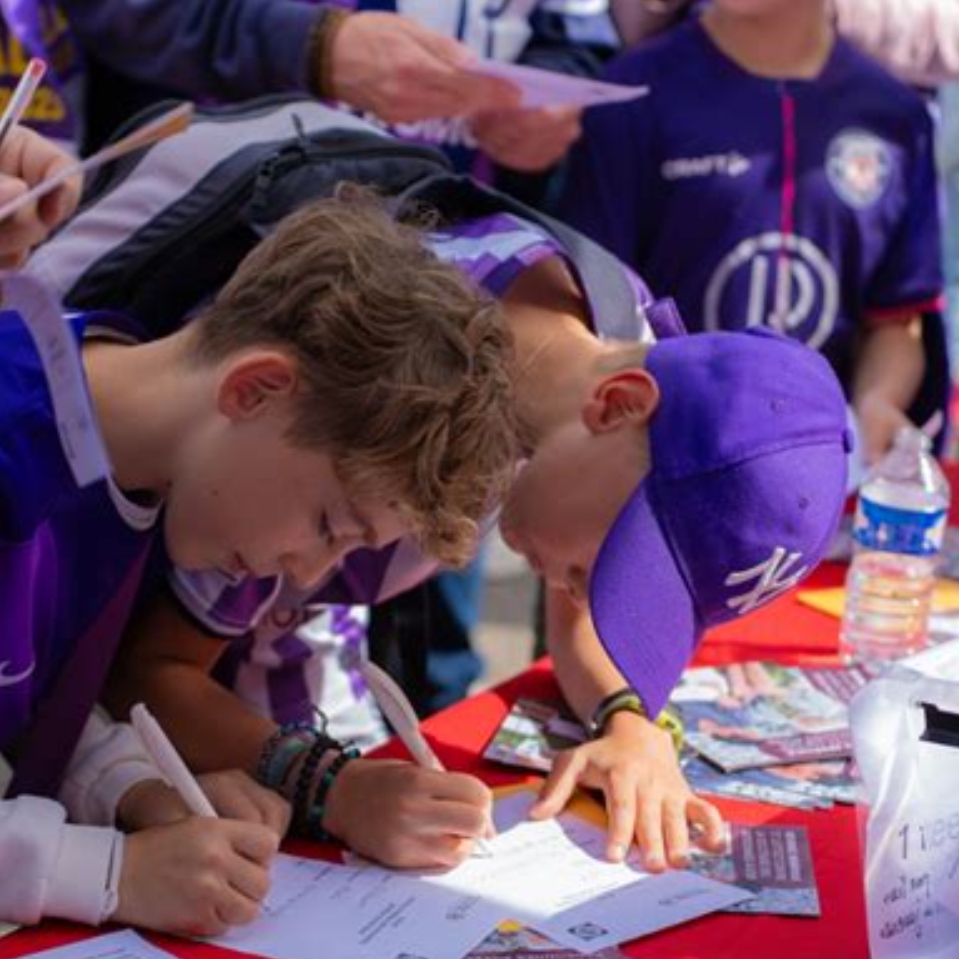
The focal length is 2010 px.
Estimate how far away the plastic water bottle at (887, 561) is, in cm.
229.3
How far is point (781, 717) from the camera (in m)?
2.047
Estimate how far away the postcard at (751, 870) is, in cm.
171.0
